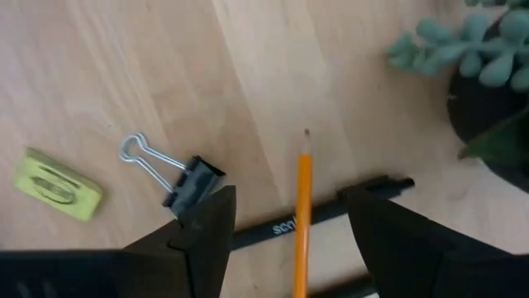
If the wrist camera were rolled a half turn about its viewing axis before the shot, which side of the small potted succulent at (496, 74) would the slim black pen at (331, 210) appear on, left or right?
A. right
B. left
A
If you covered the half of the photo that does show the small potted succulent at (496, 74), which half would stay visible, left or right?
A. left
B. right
A
